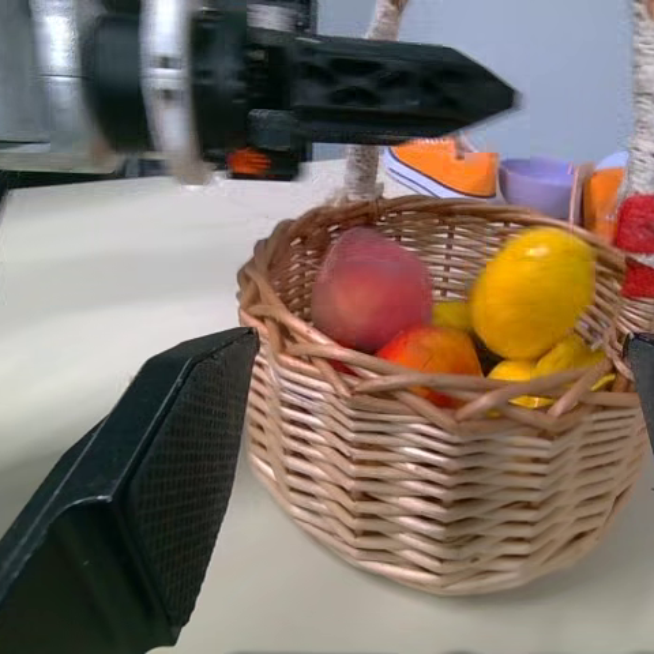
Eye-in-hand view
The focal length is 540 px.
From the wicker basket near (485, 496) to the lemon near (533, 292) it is 11 centimeters.
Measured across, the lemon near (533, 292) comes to 7 centimeters.
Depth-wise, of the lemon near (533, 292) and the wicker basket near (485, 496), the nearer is the wicker basket.
